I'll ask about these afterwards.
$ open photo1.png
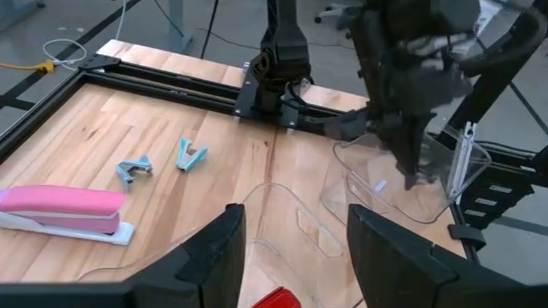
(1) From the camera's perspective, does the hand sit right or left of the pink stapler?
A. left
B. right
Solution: B
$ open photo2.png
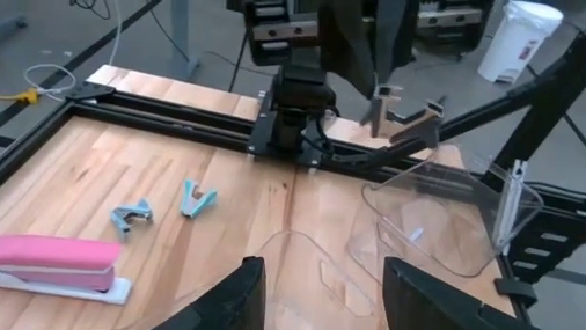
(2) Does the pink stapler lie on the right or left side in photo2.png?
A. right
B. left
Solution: B
